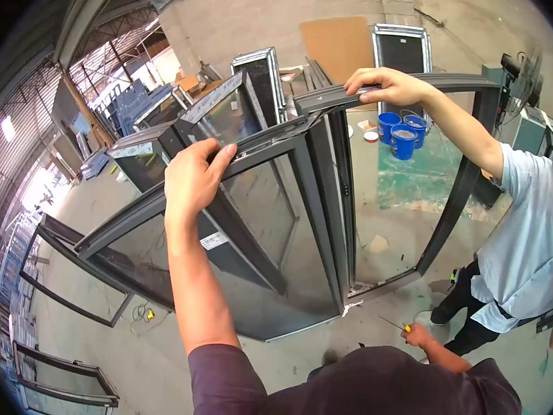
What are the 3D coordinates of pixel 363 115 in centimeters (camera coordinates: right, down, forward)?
(113.1, -124.3, 247.2)

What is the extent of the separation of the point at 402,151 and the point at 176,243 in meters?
2.192

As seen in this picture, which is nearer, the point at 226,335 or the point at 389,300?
the point at 226,335

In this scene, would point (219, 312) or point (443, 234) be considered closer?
point (219, 312)

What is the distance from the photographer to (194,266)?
0.965 ft

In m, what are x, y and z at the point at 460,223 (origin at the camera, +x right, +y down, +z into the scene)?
(1.491, 0.107, 1.240)

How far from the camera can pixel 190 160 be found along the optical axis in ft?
0.944

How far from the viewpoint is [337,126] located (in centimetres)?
49.4

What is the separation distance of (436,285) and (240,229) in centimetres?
141.8

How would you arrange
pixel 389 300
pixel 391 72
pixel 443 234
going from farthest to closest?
1. pixel 389 300
2. pixel 443 234
3. pixel 391 72

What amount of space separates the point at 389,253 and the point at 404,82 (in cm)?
143.6

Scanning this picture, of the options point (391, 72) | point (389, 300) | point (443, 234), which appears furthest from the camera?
point (389, 300)

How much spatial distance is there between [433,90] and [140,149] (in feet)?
2.765

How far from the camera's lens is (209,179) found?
0.296 meters

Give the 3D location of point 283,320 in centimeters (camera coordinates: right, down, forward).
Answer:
(4.1, 77.6, 131.4)

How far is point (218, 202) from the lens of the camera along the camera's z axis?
34.86 inches

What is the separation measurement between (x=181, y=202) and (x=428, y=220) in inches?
74.25

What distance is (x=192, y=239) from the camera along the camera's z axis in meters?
0.296

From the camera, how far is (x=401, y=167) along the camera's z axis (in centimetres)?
194.1

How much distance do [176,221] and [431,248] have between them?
1252mm

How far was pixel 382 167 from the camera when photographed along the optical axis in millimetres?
1982

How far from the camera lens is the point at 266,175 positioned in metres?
1.321

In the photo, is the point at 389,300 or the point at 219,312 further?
the point at 389,300
